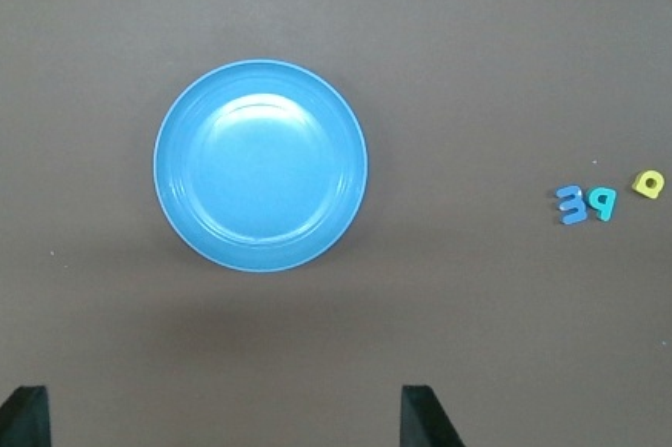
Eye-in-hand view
1. how much further does the gripper need to advance to be level with the blue plate near (x=262, y=166)
Report lengths in meters.
0.408 m.
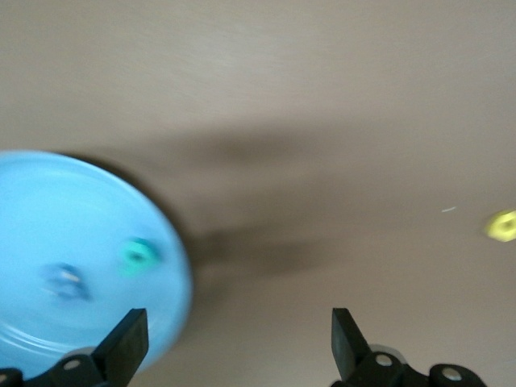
2. how much further does the gripper need to advance to be level with the blue plate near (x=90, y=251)
Report lengths in meters.
0.085 m.
